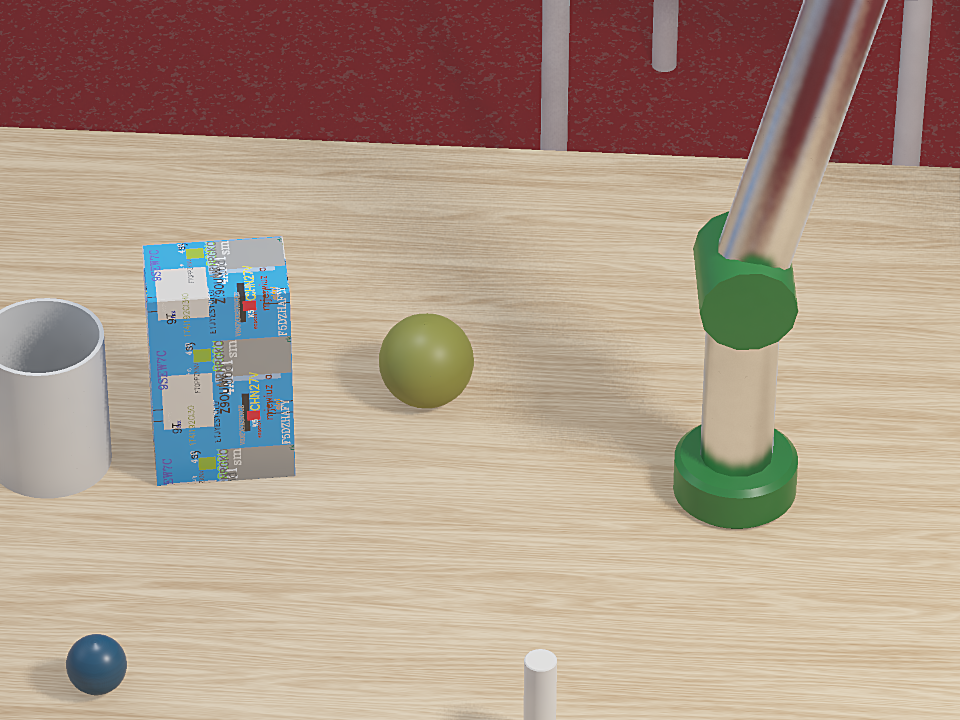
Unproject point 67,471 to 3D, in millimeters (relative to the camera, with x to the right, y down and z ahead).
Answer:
(-282, 76, 3056)

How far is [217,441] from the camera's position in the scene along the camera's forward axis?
3058mm

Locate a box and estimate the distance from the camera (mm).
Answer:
[219,360], 3014 mm

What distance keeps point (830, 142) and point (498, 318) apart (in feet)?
1.405

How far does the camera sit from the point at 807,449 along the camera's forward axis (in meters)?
3.110

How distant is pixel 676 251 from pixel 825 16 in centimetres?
50.7

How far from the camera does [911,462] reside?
3.099 m

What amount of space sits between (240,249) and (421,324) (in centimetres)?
15.9

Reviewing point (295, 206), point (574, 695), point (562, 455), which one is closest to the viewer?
point (574, 695)

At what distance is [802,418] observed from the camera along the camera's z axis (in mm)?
3136

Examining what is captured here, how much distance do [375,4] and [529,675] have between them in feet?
7.948

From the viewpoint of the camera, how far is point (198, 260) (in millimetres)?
3010

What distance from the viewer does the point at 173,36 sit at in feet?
16.806

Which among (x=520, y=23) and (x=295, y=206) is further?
(x=520, y=23)

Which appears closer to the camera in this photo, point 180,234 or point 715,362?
point 715,362

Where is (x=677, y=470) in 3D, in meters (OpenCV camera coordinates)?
(0.135, 0.075, 3.046)

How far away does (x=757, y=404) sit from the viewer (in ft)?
9.832

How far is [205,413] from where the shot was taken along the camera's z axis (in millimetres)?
3041
